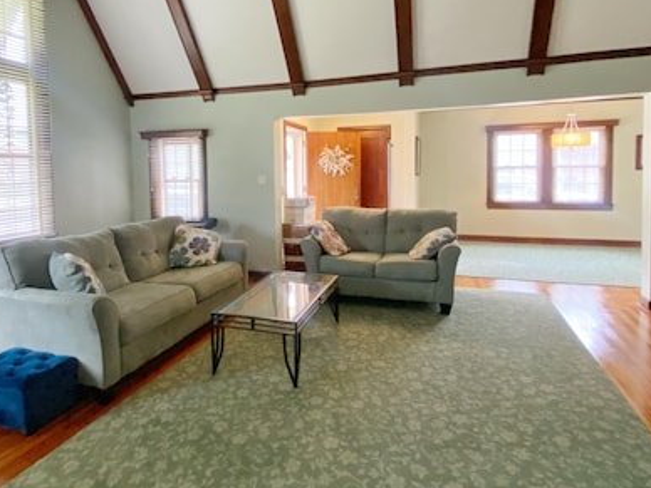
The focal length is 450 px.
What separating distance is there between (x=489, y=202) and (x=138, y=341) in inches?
289

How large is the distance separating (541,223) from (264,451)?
301 inches

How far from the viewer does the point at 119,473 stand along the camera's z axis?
6.98ft

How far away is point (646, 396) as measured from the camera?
3.08 m

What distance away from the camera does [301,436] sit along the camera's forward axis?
245 cm

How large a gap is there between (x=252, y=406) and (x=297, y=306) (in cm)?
78

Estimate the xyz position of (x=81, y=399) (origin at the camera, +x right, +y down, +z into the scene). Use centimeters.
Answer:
(-153, 96, 277)

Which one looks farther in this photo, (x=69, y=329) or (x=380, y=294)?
(x=380, y=294)

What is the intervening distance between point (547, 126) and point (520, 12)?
437 centimetres

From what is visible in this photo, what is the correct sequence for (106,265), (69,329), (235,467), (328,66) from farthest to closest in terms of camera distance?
(328,66), (106,265), (69,329), (235,467)

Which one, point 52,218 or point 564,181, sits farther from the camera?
point 564,181

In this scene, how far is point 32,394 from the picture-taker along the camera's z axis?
2.37 metres

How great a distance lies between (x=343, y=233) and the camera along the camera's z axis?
16.7ft

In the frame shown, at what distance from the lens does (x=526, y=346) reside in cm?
374

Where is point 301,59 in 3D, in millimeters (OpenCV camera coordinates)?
(-307, -2232, 5132)

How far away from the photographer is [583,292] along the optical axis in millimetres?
5387

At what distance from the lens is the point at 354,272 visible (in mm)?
4566

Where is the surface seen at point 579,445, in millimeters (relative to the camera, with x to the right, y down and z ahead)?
(1257, 989, 2510)

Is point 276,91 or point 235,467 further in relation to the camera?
point 276,91

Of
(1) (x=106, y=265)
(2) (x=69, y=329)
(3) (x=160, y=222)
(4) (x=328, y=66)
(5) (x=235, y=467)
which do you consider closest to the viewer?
(5) (x=235, y=467)

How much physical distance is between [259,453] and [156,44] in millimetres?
4854

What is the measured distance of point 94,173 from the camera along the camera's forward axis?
5.42 m

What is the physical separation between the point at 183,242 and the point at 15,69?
2.54m
